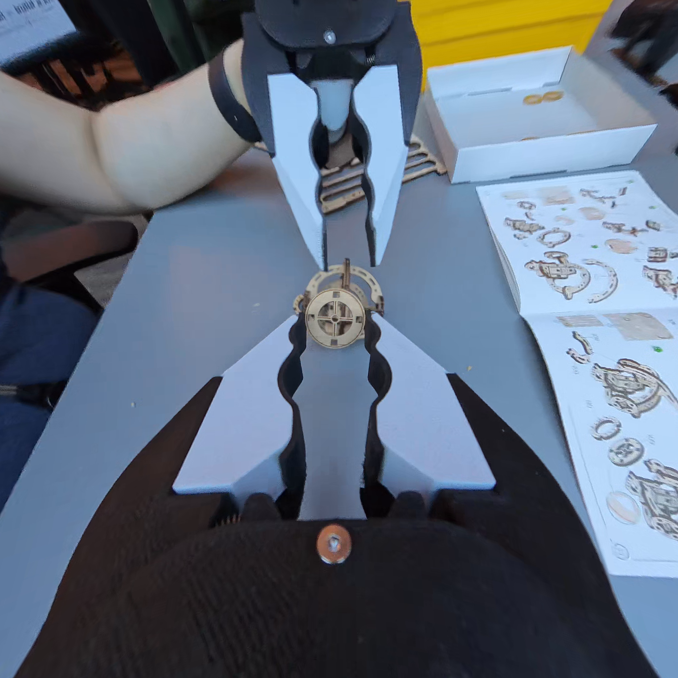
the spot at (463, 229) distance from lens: 265 millimeters.
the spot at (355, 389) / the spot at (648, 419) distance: 169 millimeters.
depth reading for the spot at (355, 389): 202 millimeters.
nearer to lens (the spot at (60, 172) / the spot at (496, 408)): The spot at (496, 408).
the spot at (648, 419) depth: 165 millimeters.
